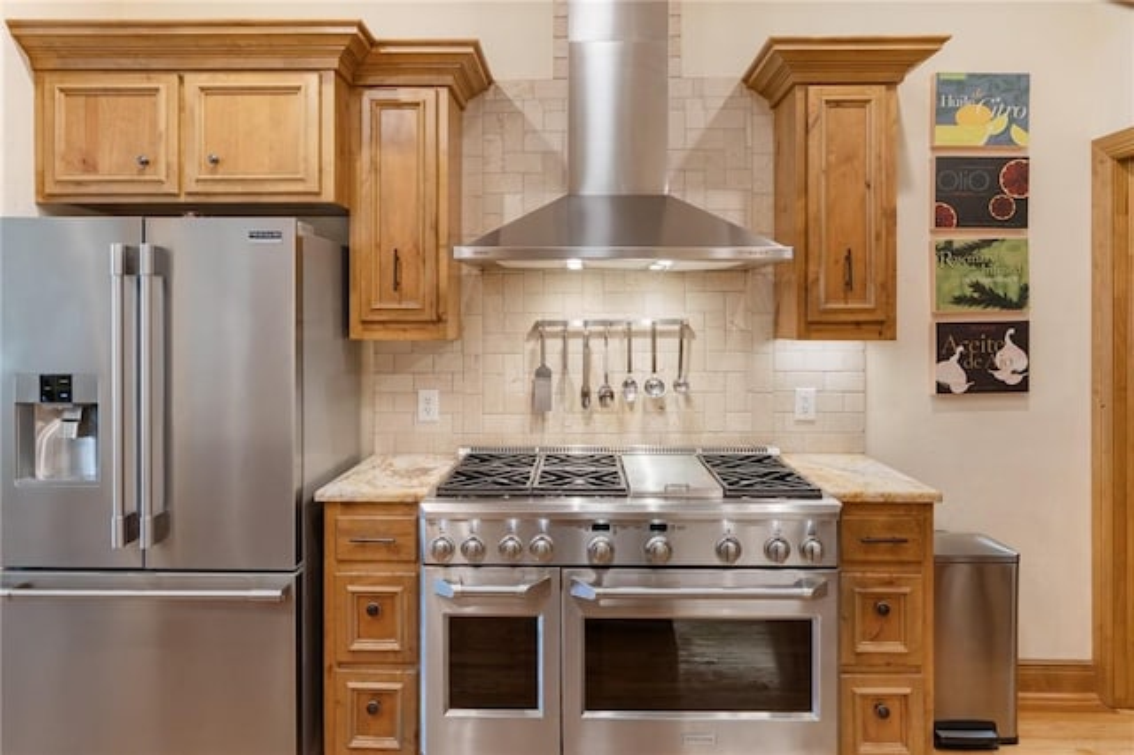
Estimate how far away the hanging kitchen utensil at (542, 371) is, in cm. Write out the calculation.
Edge pixels: (542, 329), (542, 415)
Real span ≈ 35.2 cm
Apparent span = 415 − 329 = 86 px
Focal length ≈ 820 px
Distance = focal length × real span / apparent span = 820 × 35.2 / 86 = 335.6 cm
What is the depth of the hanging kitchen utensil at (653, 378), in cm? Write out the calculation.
Edge pixels: (650, 322), (661, 398)
Real span ≈ 31.3 cm
Apparent span = √((661 − 650)² + (398 − 322)²) = 77 px
Distance = focal length × real span / apparent span = 820 × 31.3 / 77 = 333.3 cm
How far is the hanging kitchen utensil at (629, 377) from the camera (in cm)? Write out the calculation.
Edge pixels: (629, 321), (629, 405)
Real span ≈ 34.0 cm
Apparent span = 405 − 321 = 84 px
Distance = focal length × real span / apparent span = 820 × 34.0 / 84 = 331.9 cm
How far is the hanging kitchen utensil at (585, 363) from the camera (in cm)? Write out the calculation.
Edge pixels: (585, 329), (585, 409)
Real span ≈ 32.8 cm
Apparent span = 409 − 329 = 80 px
Distance = focal length × real span / apparent span = 820 × 32.8 / 80 = 336.2 cm
